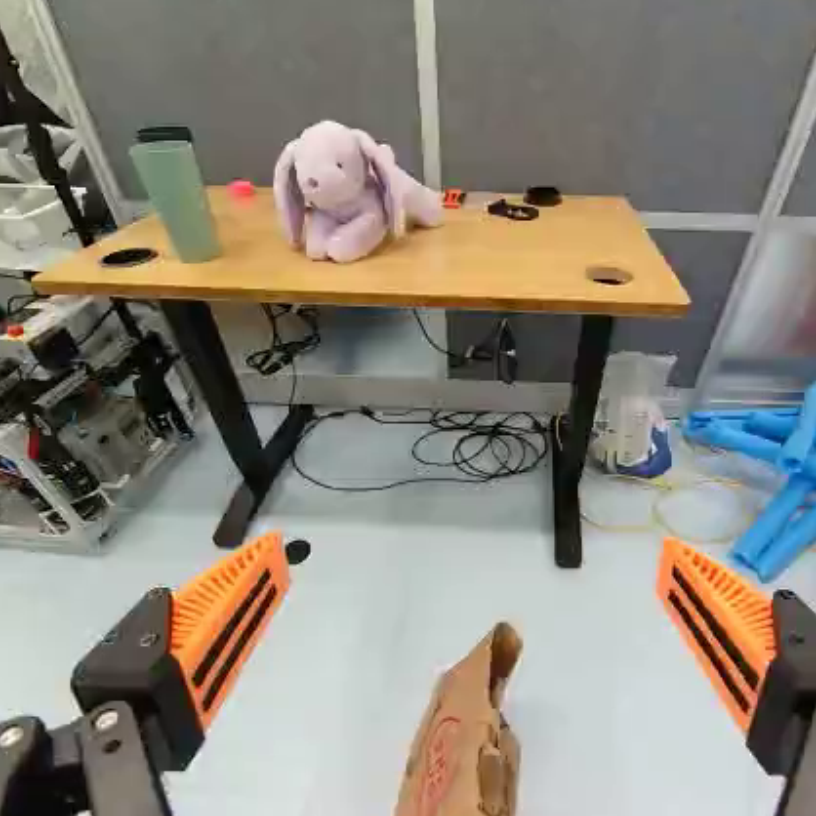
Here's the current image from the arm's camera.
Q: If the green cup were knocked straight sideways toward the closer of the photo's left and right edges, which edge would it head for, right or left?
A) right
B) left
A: B)
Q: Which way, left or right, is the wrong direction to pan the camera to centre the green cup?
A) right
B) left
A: A)
